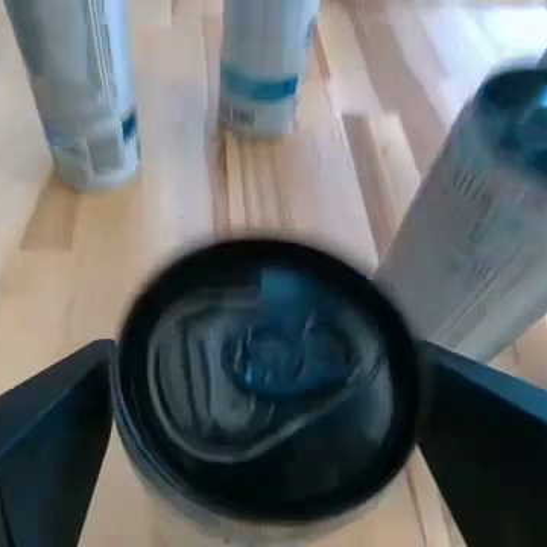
Fingertips to the soda can near (271, 25): how far? I need it in centimeters. No need to be exact. Say it as you would aloud.
Twenty-four centimetres

